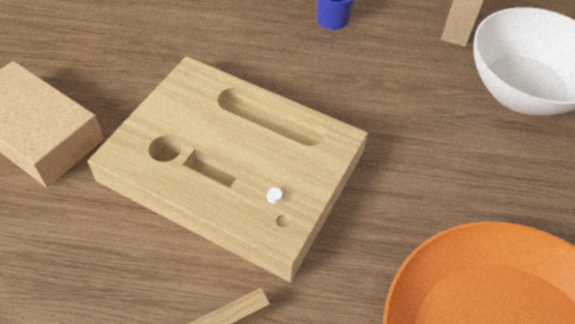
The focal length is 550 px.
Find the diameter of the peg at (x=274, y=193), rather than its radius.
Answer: 0.012 metres
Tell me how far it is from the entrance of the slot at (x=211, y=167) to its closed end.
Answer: 0.016 metres
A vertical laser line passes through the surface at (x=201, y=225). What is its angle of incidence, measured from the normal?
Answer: 89 degrees
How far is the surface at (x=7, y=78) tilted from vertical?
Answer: 90 degrees
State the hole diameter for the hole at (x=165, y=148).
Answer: 0.031 metres
